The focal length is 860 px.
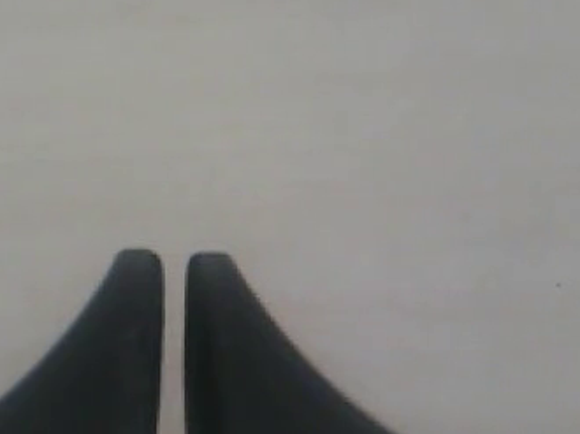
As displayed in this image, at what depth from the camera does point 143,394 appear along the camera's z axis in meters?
0.082

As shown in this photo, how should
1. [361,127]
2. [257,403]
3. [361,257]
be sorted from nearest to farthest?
1. [257,403]
2. [361,257]
3. [361,127]

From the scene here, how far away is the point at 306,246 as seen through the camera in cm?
41.1

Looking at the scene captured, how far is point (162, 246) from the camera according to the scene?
1.361ft

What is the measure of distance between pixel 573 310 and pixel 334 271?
0.097 meters

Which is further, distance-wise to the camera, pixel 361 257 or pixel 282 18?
pixel 282 18

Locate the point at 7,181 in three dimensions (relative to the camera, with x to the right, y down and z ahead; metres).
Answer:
(-0.154, -0.018, 0.461)

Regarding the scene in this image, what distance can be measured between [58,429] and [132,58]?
51.1 centimetres

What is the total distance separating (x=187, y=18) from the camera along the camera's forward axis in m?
0.600

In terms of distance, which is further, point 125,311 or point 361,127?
point 361,127

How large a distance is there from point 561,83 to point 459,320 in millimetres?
198

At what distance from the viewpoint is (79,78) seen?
1.783 ft

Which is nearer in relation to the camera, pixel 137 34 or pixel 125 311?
pixel 125 311

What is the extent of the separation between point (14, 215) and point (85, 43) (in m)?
0.186

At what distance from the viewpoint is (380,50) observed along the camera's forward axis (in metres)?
0.550

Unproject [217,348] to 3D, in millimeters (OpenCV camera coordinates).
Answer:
(-7, 13, 86)

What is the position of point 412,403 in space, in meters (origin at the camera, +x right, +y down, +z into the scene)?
(0.044, 0.068, 0.342)

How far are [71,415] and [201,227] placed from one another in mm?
352

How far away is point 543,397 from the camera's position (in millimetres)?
342

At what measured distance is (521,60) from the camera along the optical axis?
0.529 m

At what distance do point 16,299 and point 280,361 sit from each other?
1.091ft

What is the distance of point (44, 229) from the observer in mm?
430

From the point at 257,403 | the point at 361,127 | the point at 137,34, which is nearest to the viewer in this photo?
the point at 257,403
